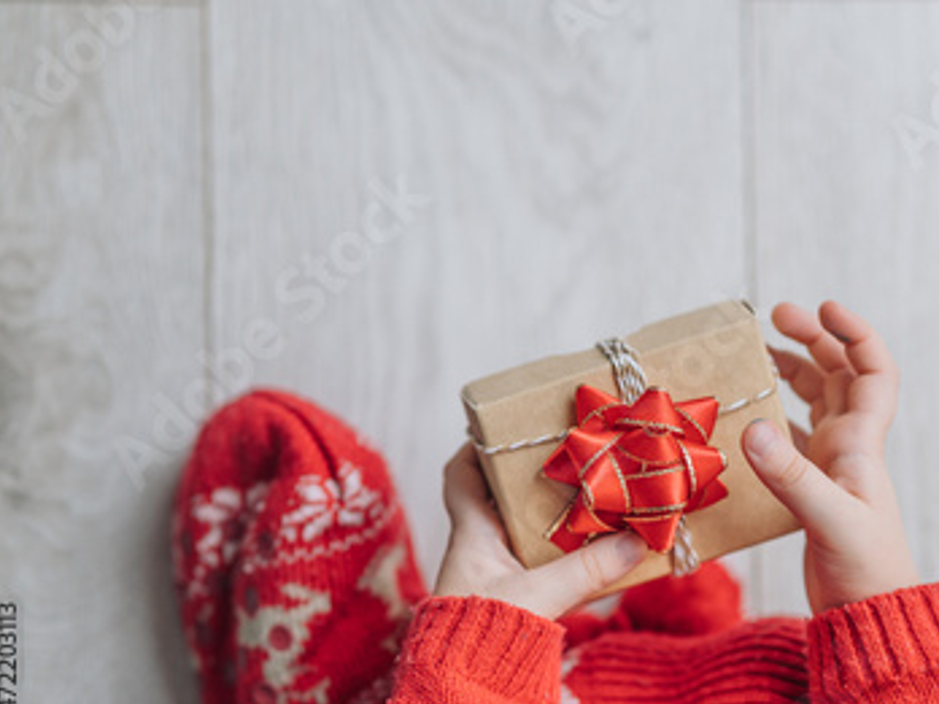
Is the red ribbon bow or is the red knitted sock at (292,597) the farther one from the camera?
The red knitted sock is the farther one.
Tell me the width of the gift box in the real world.
roughly 12.1 cm
How much jaw opening does the red ribbon bow require?
About 7.7 cm across.
How far does the sweater cuff at (891,640) lie from the point of view of this shot?
Maybe 67.6 cm.
